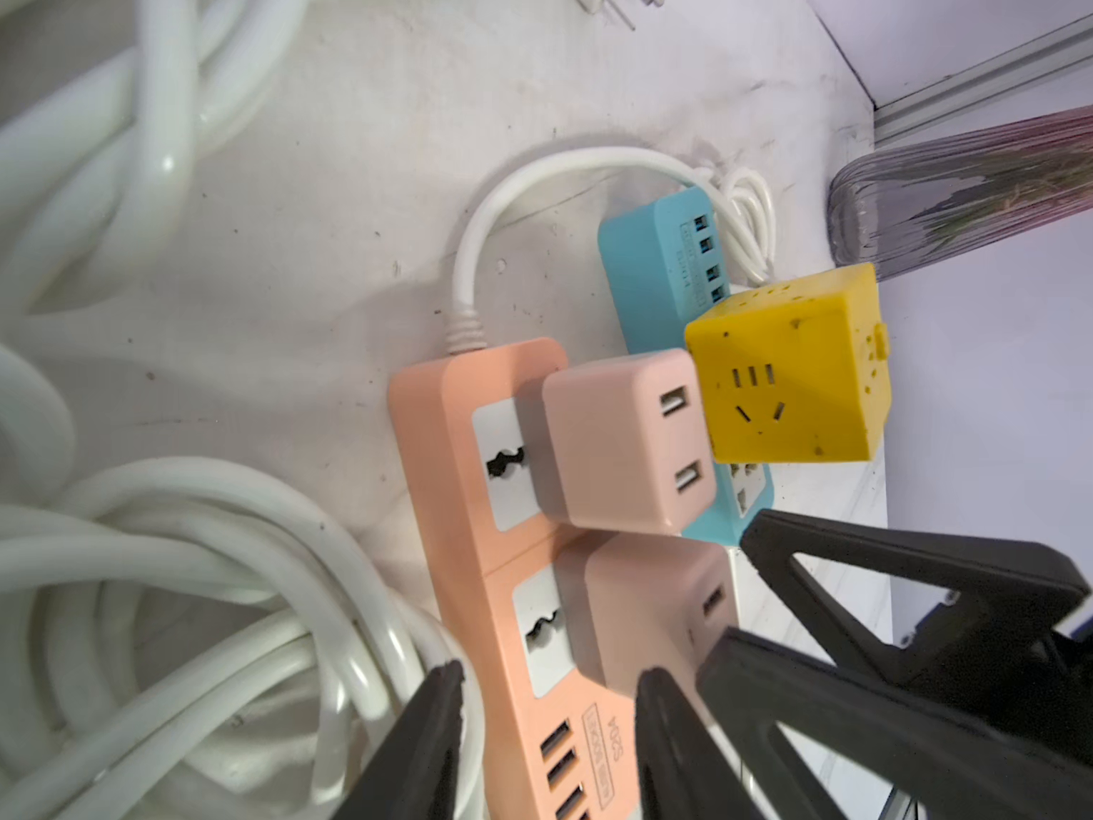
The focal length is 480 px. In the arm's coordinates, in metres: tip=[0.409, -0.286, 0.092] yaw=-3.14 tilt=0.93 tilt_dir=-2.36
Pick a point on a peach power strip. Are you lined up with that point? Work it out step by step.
Peach power strip: at (560, 769)
Spot straight below the gripper: (436, 640)
Offset right in the image ≈ 0.044 m
Offset up in the image ≈ -0.046 m
Image right, in the arm's axes = (cos(yaw), sin(yaw)) = (cos(-3.14), sin(-3.14)) = (-1.000, -0.002)
Image up, in the arm's axes = (-sin(yaw), cos(yaw)) = (0.002, -1.000)
Move = offset right × image right + offset up × image up = 0.044 × (-1.000, -0.002) + (-0.046) × (0.002, -1.000) = (-0.044, 0.046) m
Goal = tip + move = (0.409, -0.286) + (-0.044, 0.046) = (0.365, -0.240) m
Length of the move = √((-0.044)² + 0.046²) = 0.064 m
Lined up (within 0.02 m)? 0.064 ≥ 0.02, so no
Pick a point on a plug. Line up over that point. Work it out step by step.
Plug: at (612, 421)
Spot straight below the gripper: (436, 640)
Offset right in the image ≈ 0.024 m
Offset up in the image ≈ 0.053 m
Image right, in the arm's axes = (cos(yaw), sin(yaw)) = (cos(-3.14), sin(-3.14)) = (-1.000, -0.002)
Image up, in the arm's axes = (-sin(yaw), cos(yaw)) = (0.002, -1.000)
Move = offset right × image right + offset up × image up = 0.024 × (-1.000, -0.002) + 0.053 × (0.002, -1.000) = (-0.024, -0.053) m
Goal = tip + move = (0.409, -0.286) + (-0.024, -0.053) = (0.385, -0.339) m
Length of the move = √((-0.024)² + (-0.053)²) = 0.058 m
Already lined up (within 0.02 m)? 0.058 ≥ 0.02, so no
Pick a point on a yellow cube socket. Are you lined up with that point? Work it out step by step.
Yellow cube socket: at (789, 346)
Spot straight below the gripper: (436, 640)
Offset right in the image ≈ 0.109 m
Offset up in the image ≈ 0.085 m
Image right, in the arm's axes = (cos(yaw), sin(yaw)) = (cos(-3.14), sin(-3.14)) = (-1.000, -0.002)
Image up, in the arm's axes = (-sin(yaw), cos(yaw)) = (0.002, -1.000)
Move = offset right × image right + offset up × image up = 0.109 × (-1.000, -0.002) + 0.085 × (0.002, -1.000) = (-0.109, -0.085) m
Goal = tip + move = (0.409, -0.286) + (-0.109, -0.085) = (0.300, -0.371) m
Length of the move = √((-0.109)² + (-0.085)²) = 0.138 m
Lined up (within 0.02 m)? 0.138 ≥ 0.02, so no
